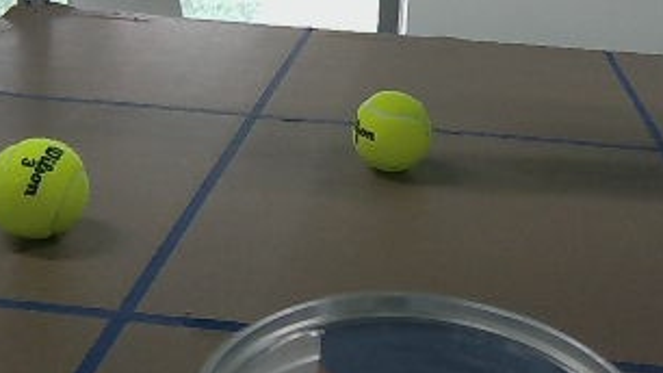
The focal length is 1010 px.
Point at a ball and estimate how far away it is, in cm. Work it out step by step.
Pixel: (35, 176)
Edges: (35, 137), (35, 239)
Size in pixels = 239 - 137 = 102 px
Actual size ~ 6.9 cm
Depth = focal length * actual size / size in pixels = 1010 * 6.9 / 102 = 68.3 cm
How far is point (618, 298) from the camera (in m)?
0.663
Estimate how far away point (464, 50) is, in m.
1.289
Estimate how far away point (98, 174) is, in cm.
81.3
